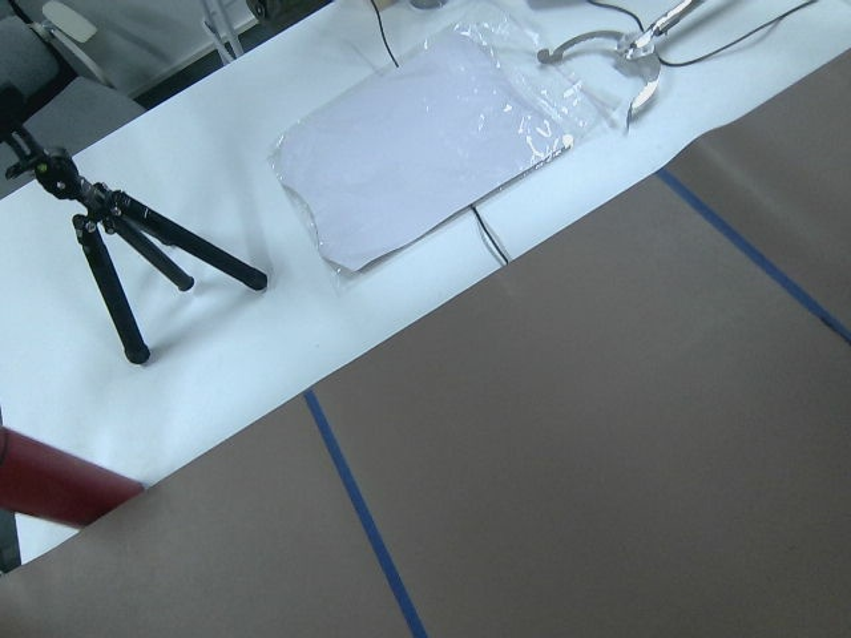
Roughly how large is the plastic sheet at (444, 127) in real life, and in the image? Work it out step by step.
True size ≈ 37.9 cm
Endpoints: (310, 214), (540, 66)
Apparent size = sqrt((540 - 310)^2 + (214 - 66)^2) = 274 px
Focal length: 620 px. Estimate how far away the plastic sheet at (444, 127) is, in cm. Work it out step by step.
Depth = focal length * true size / apparent size = 620 * 37.9 / 274 = 85.8 cm
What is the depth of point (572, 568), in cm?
45.8
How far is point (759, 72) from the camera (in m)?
0.77
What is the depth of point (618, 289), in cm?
55.7
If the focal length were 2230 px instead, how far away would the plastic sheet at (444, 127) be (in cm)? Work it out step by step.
Depth = focal length * true size / apparent size = 2230 * 37.9 / 274 = 308.5 cm
